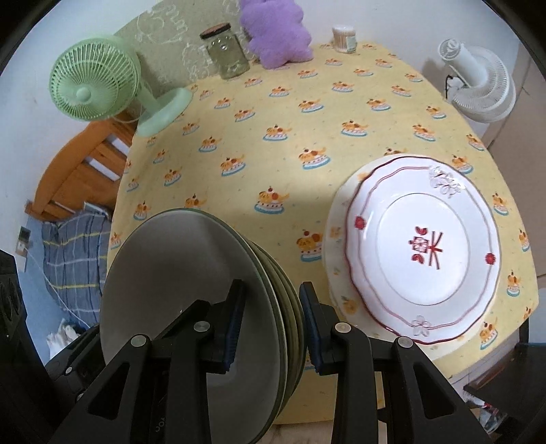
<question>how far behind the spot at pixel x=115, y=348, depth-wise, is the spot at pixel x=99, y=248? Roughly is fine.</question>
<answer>~56 centimetres.</answer>
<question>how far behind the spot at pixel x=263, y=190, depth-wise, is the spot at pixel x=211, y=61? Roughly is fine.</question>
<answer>~14 centimetres.</answer>
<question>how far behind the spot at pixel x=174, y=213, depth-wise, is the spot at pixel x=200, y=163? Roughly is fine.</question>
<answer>~21 centimetres.</answer>
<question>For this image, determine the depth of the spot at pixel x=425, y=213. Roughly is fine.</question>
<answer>~17 centimetres.</answer>
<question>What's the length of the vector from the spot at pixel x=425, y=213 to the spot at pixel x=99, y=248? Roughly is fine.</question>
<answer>~100 centimetres.</answer>
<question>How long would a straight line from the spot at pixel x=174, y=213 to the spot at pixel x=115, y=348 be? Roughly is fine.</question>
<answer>~10 centimetres.</answer>
